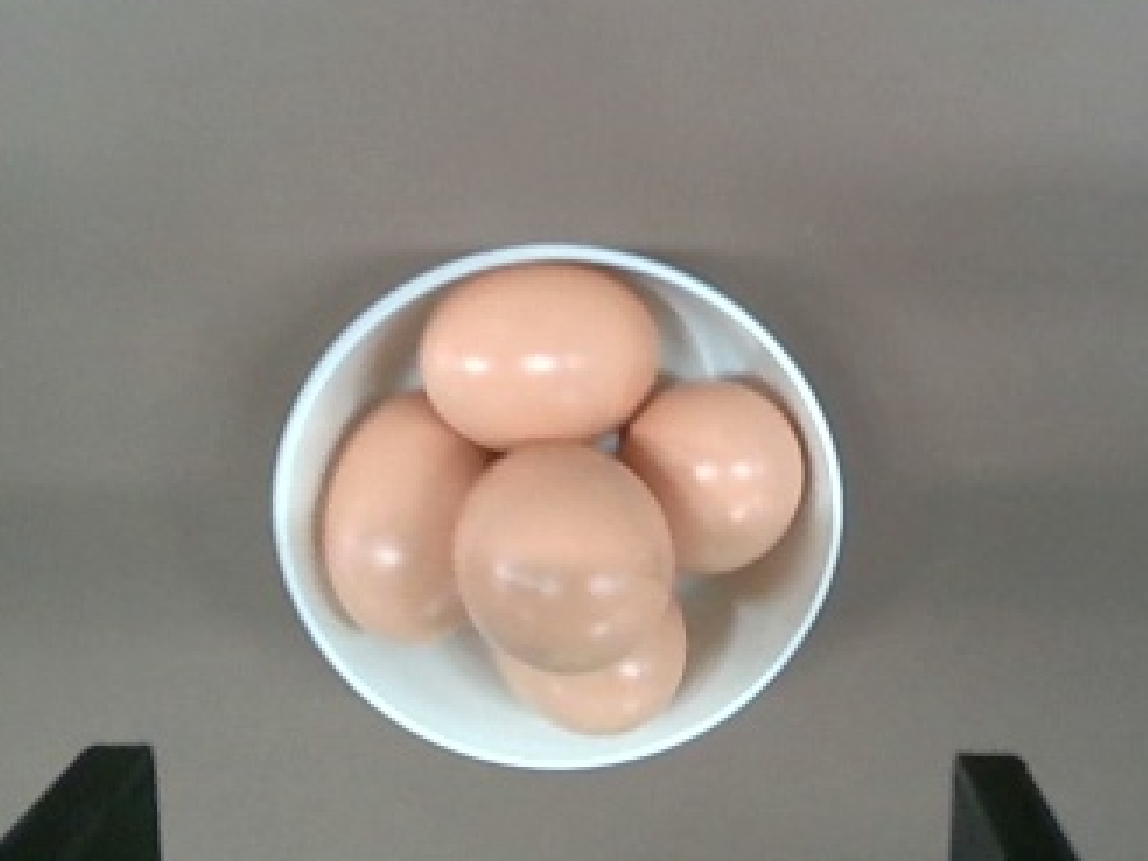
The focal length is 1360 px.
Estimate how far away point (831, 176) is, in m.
0.316
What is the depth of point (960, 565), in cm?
34.1
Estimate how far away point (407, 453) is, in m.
0.284
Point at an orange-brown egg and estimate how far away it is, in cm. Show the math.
Position in the image: (565, 565)
Endpoints: (565, 446), (565, 670)
Size in the image = 670 - 446 = 224 px
Real size: about 4.2 cm
Distance from the camera = focal length * real size / size in the image = 1360 * 4.2 / 224 = 25.5 cm
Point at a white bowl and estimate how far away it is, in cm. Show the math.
Position in the image: (442, 687)
Endpoints: (274, 505), (841, 505)
Size in the image = 841 - 274 = 567 px
Real size: about 12.0 cm
Distance from the camera = focal length * real size / size in the image = 1360 * 12.0 / 567 = 28.8 cm
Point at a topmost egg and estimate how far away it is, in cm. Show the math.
Position in the image: (533, 351)
Endpoints: (421, 368), (657, 339)
Size in the image = sqrt((657 - 421)^2 + (368 - 339)^2) = 238 px
Real size: about 5.0 cm
Distance from the camera = focal length * real size / size in the image = 1360 * 5.0 / 238 = 28.6 cm
